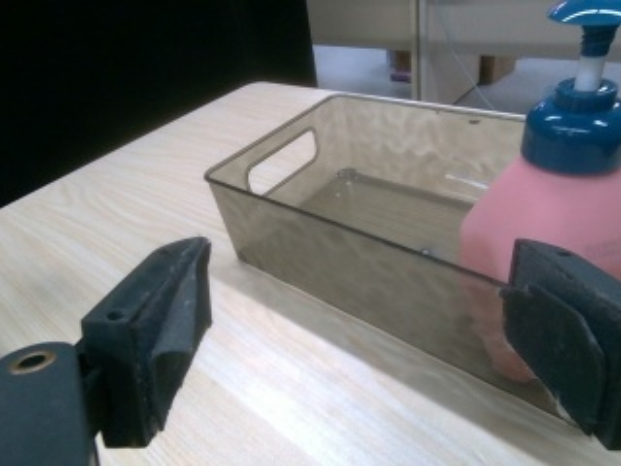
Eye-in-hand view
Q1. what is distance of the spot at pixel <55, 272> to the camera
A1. 0.366 m

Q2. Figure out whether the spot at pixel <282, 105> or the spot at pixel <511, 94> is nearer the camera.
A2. the spot at pixel <282, 105>

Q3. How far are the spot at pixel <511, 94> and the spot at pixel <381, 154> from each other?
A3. 1.893 m

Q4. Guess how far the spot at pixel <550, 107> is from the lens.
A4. 0.156 m

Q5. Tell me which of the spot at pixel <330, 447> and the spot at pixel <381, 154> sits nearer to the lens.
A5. the spot at pixel <330, 447>

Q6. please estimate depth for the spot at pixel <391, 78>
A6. 2.392 m

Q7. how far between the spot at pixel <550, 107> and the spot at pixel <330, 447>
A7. 0.181 m

